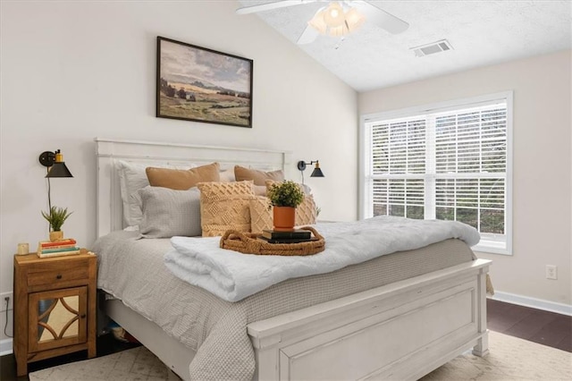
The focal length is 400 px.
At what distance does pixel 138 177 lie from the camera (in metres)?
2.99

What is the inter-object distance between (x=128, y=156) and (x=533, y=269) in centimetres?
360

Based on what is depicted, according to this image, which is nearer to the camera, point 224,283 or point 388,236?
point 224,283

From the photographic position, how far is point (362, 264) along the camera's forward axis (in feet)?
6.01

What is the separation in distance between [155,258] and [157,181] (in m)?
0.95

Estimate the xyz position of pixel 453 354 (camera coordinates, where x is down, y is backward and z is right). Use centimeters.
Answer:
(92, -227, 94)

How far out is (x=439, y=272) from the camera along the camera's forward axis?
7.27 ft

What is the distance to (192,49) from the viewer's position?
11.6ft

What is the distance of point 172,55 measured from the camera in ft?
11.2

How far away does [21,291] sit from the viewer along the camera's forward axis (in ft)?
7.59

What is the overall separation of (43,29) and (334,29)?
2021 mm

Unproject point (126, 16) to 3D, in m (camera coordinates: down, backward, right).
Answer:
(-1.37, -3.19, -1.26)

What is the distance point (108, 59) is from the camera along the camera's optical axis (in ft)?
10.2

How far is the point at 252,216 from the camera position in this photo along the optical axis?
255 cm

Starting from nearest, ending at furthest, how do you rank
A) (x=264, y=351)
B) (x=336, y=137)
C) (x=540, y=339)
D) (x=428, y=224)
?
(x=264, y=351)
(x=428, y=224)
(x=540, y=339)
(x=336, y=137)

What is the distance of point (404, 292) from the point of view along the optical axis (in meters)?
1.91

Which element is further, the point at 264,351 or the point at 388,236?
the point at 388,236

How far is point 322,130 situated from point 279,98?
707mm

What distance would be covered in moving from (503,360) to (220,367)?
2005 millimetres

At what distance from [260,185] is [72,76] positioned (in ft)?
5.32

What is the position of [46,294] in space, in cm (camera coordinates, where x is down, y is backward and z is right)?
(61, -238, -141)

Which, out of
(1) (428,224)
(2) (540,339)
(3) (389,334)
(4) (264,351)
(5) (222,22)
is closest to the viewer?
(4) (264,351)

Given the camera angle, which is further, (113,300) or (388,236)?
(113,300)
